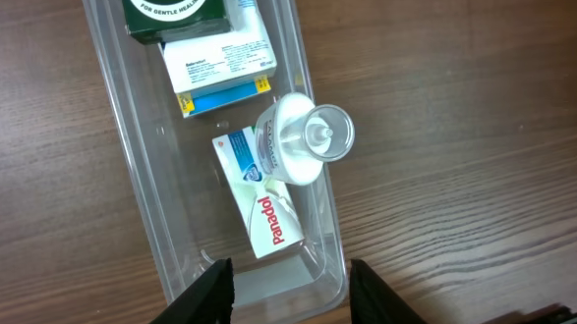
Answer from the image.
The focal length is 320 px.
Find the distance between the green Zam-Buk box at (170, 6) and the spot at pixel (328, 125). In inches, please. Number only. 5.2
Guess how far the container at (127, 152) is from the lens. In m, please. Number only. 0.209
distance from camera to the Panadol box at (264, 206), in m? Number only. 0.297
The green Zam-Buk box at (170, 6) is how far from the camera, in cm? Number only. 20.7
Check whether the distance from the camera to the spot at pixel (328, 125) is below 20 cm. Yes.
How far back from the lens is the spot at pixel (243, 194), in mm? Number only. 292
